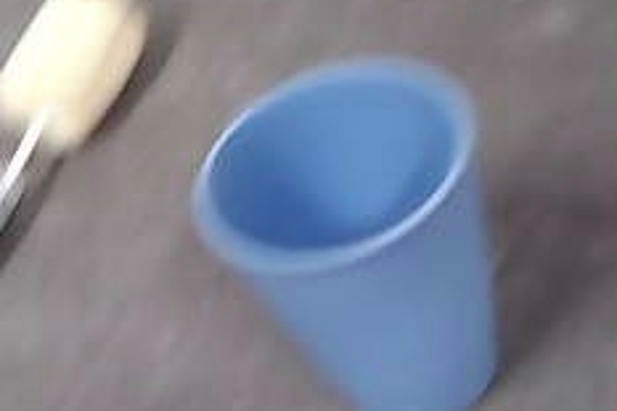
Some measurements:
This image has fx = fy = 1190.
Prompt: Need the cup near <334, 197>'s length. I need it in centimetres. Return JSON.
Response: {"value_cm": 11.4}

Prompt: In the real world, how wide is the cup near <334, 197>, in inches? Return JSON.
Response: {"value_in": 3.1}

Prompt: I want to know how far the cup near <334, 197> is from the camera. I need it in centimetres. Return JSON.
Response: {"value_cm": 40.4}

